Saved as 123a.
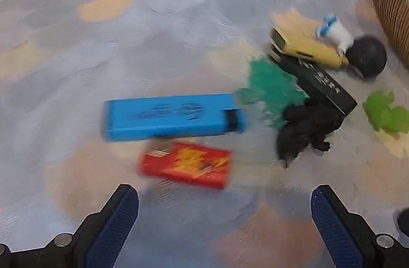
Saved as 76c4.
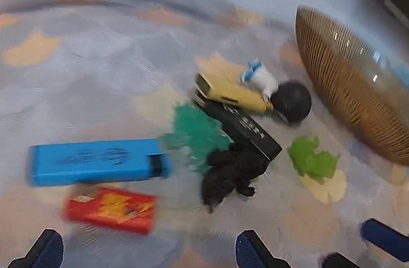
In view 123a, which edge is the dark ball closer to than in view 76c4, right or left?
right
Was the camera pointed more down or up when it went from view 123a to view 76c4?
up
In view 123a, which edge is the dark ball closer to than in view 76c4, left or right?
right
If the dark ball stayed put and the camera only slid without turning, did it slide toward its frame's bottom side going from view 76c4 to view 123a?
yes
